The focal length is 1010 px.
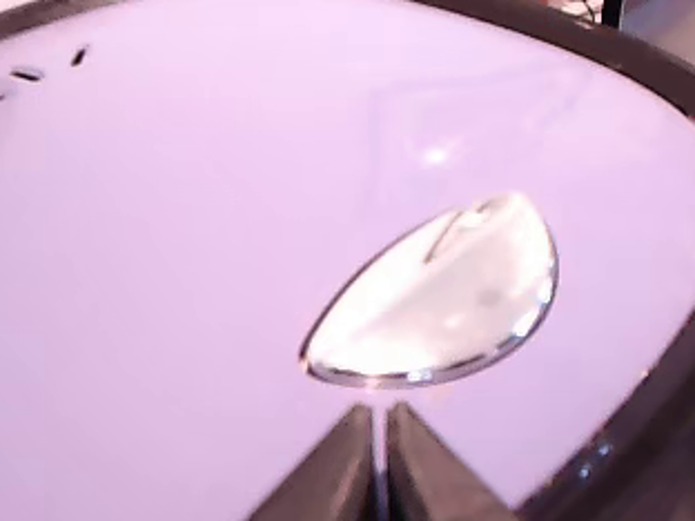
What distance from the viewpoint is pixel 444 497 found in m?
0.10

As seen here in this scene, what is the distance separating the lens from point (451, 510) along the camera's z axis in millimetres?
101

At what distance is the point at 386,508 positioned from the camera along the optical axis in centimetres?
12.1

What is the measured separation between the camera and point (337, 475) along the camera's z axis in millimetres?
110

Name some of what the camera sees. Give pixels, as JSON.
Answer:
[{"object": "oval silver button", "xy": [437, 299]}]
